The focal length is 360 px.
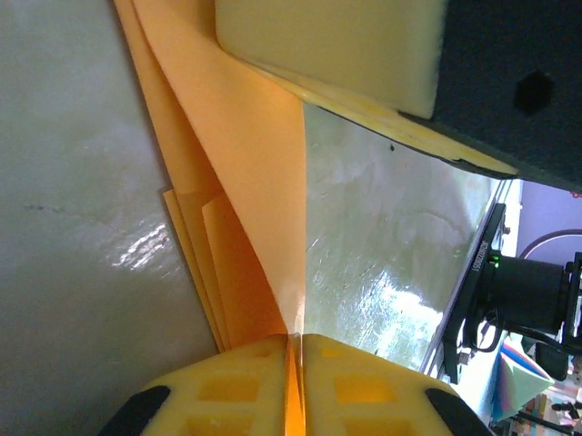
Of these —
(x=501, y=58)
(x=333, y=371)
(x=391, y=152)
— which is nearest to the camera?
(x=501, y=58)

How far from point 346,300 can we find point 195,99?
0.310 ft

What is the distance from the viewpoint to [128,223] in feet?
0.205

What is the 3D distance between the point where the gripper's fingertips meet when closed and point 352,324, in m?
0.054

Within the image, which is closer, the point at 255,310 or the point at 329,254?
the point at 255,310

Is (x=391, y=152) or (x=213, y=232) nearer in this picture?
(x=213, y=232)

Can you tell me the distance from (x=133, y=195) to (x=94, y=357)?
0.094ft

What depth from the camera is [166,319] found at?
72 millimetres

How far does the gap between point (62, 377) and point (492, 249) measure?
37.6cm

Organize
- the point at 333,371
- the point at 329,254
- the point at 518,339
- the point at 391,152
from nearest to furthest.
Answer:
1. the point at 333,371
2. the point at 329,254
3. the point at 391,152
4. the point at 518,339

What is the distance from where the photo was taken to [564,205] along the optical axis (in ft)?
1.855

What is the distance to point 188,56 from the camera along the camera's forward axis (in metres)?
0.065

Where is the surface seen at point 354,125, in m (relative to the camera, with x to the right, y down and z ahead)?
(0.021, -0.031, 0.121)

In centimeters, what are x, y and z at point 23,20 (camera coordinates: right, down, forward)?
(-3.6, -2.6, 4.7)

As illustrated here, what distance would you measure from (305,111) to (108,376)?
0.077 m

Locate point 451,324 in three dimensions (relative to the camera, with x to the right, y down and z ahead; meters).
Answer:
(0.127, 0.085, 0.281)

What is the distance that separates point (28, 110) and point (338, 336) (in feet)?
0.384

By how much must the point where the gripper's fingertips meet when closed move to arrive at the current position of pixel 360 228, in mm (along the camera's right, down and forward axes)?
(25, -26, 41)

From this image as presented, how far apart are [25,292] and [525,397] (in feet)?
2.609

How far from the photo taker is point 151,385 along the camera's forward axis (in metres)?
0.067

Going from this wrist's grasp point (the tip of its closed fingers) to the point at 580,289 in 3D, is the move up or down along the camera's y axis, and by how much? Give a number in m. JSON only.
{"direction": "down", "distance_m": 0.027}

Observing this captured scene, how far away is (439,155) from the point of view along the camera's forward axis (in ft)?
0.284

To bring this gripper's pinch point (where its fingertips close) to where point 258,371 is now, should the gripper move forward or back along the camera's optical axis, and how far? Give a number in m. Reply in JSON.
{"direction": "back", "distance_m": 0.024}

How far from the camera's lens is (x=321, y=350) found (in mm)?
80

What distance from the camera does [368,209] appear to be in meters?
0.139

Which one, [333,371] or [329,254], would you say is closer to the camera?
[333,371]

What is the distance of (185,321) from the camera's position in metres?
0.076
